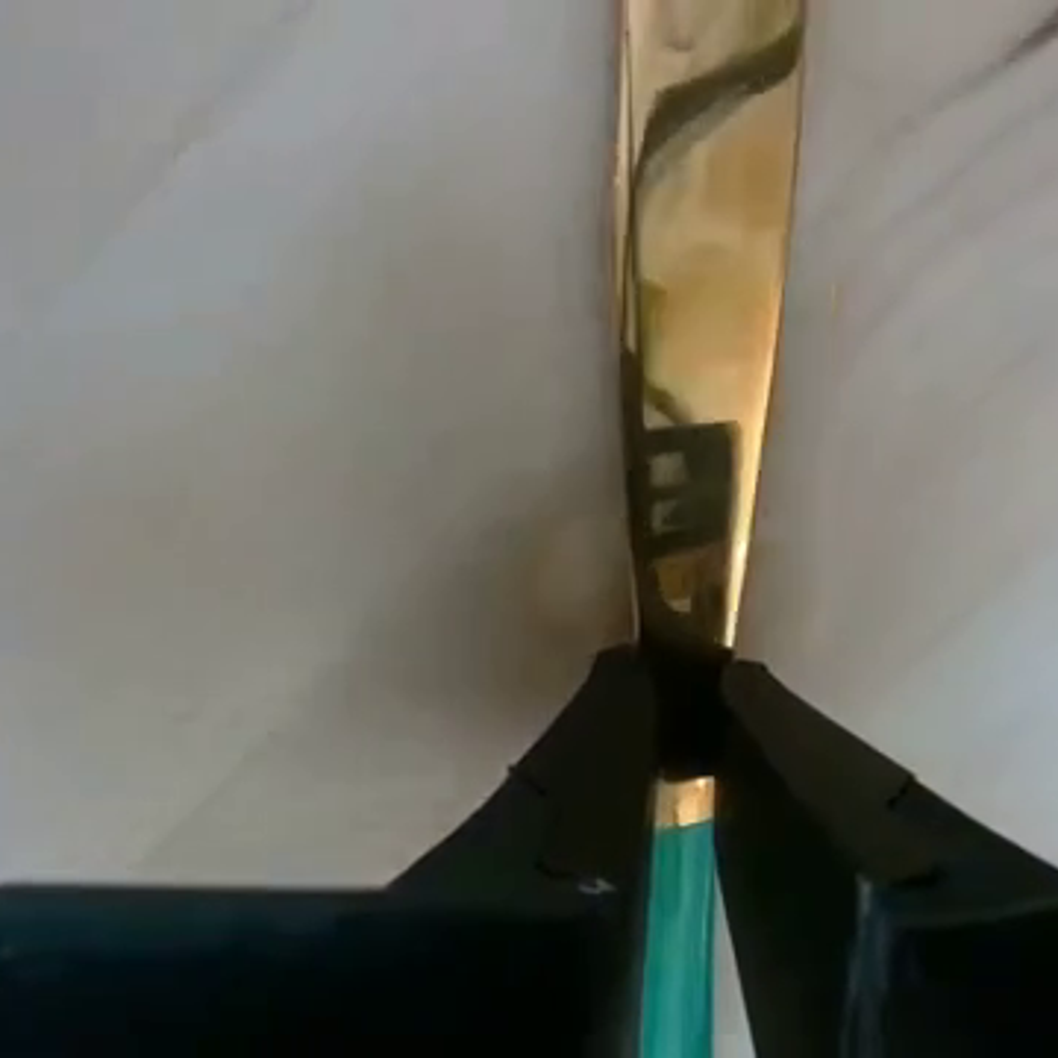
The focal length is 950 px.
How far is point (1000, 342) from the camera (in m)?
0.096
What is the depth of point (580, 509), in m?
0.096
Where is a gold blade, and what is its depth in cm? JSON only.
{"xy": [709, 86], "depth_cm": 8.3}
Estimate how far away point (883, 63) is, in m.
0.088
